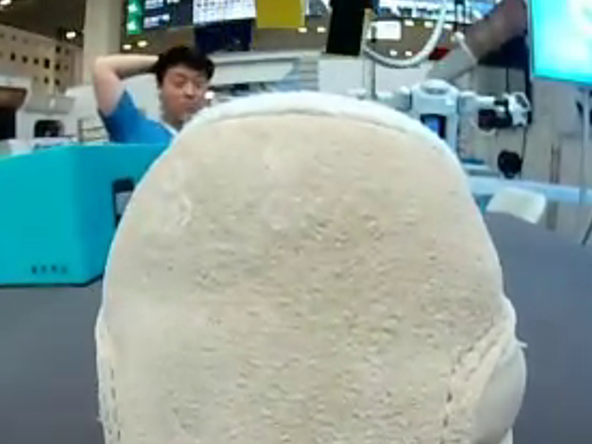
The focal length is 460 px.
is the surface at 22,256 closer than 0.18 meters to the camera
No
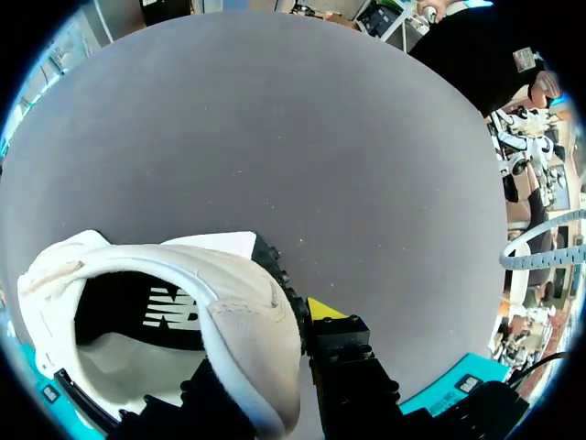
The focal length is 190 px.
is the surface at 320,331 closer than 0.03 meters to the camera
No
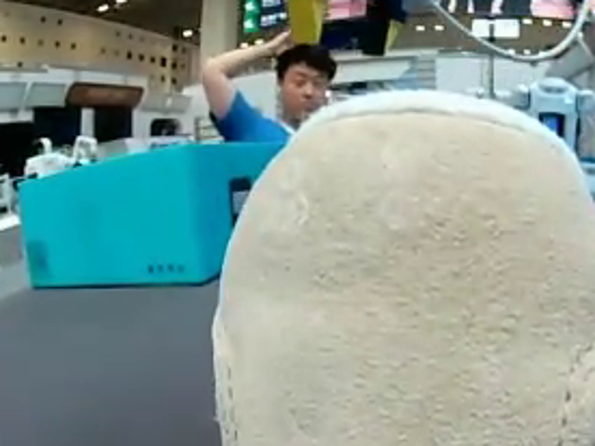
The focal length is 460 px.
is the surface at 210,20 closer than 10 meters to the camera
Yes
